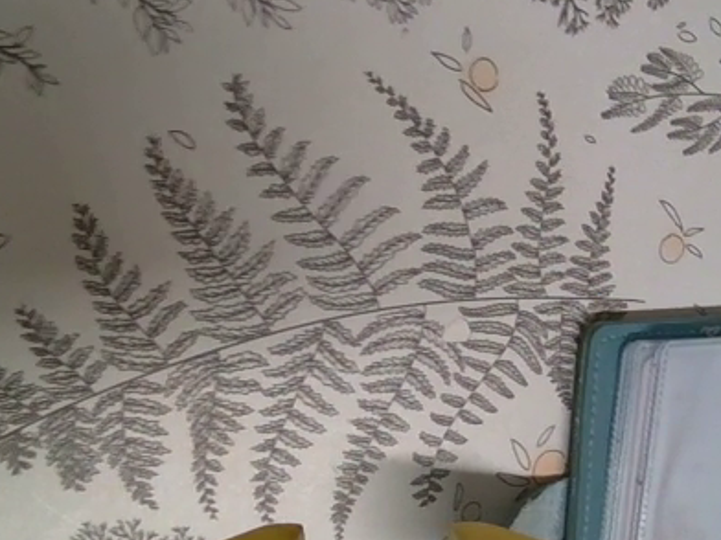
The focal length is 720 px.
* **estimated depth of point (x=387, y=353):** 16 cm
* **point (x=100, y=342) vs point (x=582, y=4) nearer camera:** point (x=100, y=342)
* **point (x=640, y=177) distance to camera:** 18 cm
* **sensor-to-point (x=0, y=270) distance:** 13 cm
